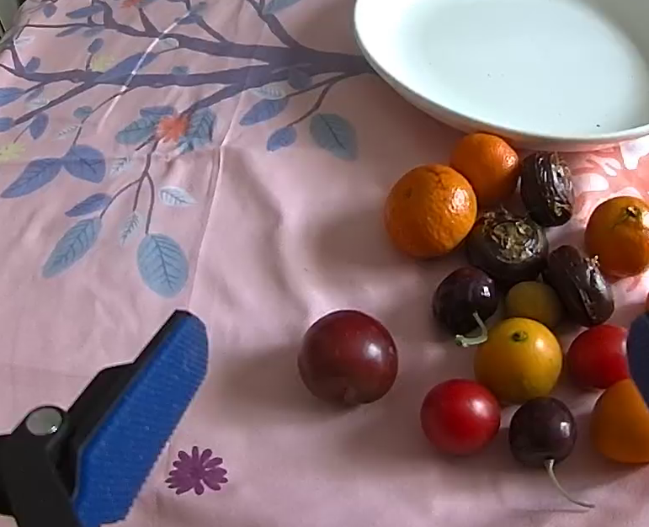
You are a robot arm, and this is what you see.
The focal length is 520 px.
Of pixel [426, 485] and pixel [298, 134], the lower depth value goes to pixel [426, 485].
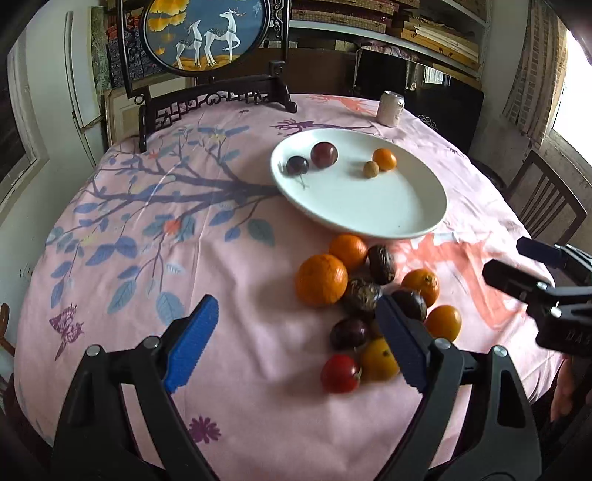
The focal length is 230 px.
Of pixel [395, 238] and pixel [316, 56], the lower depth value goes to pixel [395, 238].
